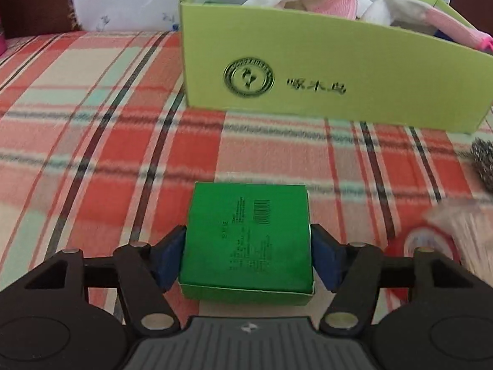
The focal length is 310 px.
The open light-green shoe box near (337,80) sits 21.8 cm from the camera.
The small green box near (249,232) is roughly 5.4 cm across.
